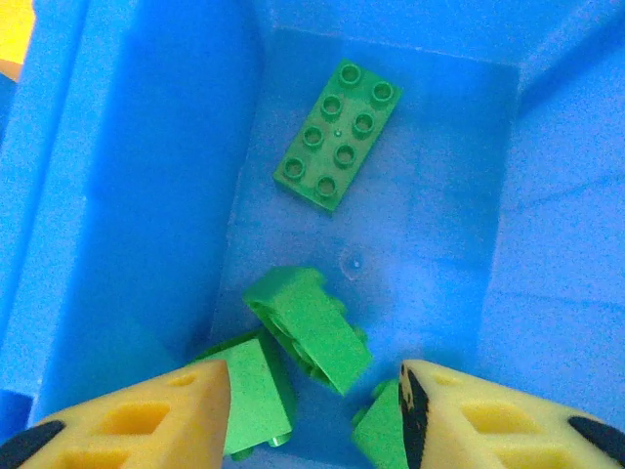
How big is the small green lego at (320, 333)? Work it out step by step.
Real size ~ 5.9 cm
Edge pixels: (268, 271), (358, 377)
Size in pixels = sqrt((358 - 268)**2 + (377 - 271)**2) = 139 px
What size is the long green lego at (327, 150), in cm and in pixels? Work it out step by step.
Real size ~ 6.4 cm
Edge pixels: (301, 196), (373, 73)
Size in pixels = sqrt((373 - 301)**2 + (196 - 73)**2) = 143 px
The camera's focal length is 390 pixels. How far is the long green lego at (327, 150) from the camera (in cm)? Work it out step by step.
Depth = focal length * real size / size in pixels = 390 * 6.4 / 143 = 17.5 cm
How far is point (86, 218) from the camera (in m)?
0.08
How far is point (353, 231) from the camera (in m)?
0.18
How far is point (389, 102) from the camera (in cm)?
16.7
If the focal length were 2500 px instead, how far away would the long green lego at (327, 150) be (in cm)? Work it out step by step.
Depth = focal length * real size / size in pixels = 2500 * 6.4 / 143 = 111.9 cm
